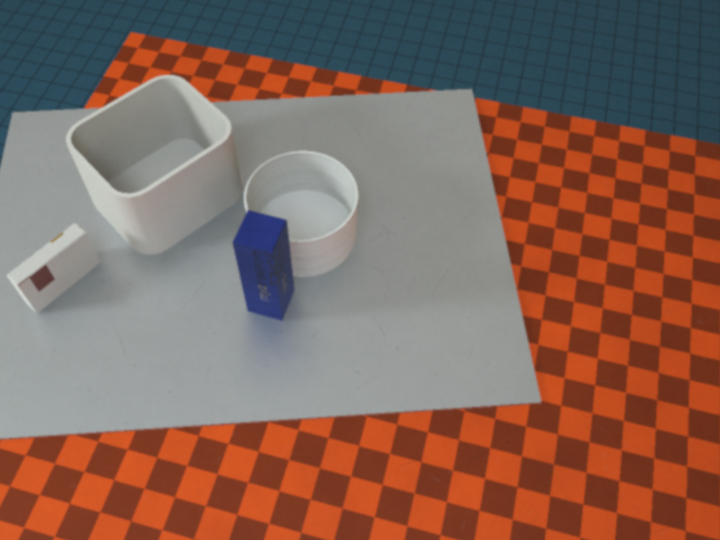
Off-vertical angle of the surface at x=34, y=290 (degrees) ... 0°
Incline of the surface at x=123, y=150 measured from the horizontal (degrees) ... 90°
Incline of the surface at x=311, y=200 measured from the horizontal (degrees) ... 0°
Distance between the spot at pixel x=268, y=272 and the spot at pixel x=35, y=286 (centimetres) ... 18.0 centimeters
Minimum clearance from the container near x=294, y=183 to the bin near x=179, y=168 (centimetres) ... 2.2 centimeters
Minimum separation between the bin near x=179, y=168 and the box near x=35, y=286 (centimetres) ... 2.6 centimeters
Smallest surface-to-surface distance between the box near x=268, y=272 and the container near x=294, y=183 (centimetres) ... 1.1 centimeters
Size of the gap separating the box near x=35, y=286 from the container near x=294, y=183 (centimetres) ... 11.9 centimeters
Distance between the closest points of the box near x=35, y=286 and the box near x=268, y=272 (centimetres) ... 12.7 centimeters
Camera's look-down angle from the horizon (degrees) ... 58°
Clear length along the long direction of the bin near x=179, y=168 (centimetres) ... 9.9 centimeters
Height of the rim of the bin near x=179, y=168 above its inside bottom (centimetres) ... 7.2 centimeters
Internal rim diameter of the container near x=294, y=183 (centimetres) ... 8.3 centimeters
